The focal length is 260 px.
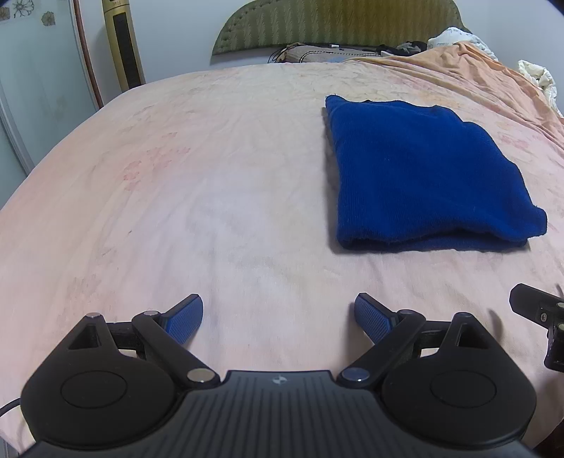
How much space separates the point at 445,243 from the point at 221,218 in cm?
18.1

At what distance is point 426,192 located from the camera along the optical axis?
0.180 meters

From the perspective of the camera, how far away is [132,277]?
0.571ft

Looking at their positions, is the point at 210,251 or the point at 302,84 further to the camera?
the point at 302,84

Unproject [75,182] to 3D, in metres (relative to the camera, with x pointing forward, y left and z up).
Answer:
(0.280, 0.283, 0.073)

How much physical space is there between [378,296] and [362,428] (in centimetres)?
12.2

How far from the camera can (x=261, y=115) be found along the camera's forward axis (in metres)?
0.363

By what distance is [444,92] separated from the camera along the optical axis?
0.477 metres

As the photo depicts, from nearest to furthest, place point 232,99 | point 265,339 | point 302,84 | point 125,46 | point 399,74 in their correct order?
point 265,339
point 232,99
point 302,84
point 399,74
point 125,46

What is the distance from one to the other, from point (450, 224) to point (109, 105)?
79.9 cm

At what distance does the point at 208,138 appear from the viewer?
32.1 centimetres

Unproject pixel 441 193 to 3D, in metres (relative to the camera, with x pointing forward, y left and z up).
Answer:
(0.178, -0.126, 0.032)

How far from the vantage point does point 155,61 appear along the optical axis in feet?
3.700

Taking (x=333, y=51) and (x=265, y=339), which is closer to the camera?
(x=265, y=339)

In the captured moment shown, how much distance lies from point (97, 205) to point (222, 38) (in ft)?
4.507

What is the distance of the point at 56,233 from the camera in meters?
0.211

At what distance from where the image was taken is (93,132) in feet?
1.355

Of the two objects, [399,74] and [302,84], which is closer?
[302,84]

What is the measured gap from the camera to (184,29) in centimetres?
104.7

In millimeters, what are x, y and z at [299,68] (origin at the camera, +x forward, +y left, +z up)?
(603, -51, 445)

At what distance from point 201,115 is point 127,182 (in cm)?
18.6

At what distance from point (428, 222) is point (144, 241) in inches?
8.67

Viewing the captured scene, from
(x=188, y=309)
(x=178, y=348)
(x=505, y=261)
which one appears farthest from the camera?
(x=505, y=261)
